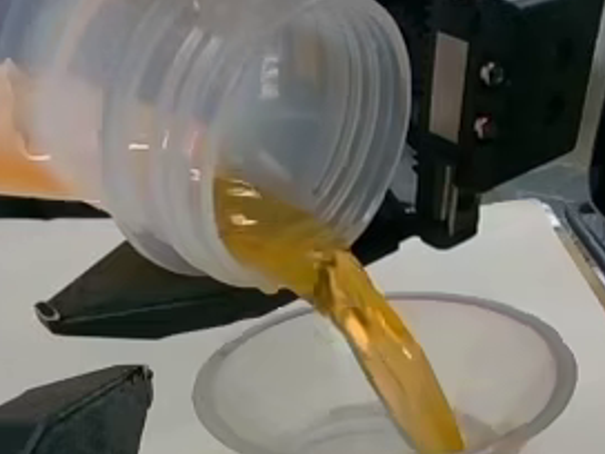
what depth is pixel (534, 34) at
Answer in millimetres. 127 mm
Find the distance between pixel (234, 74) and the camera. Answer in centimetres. 11.5 cm
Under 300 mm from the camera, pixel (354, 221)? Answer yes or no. yes
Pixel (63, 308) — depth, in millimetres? 127 mm
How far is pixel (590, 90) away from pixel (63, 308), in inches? 3.3 in
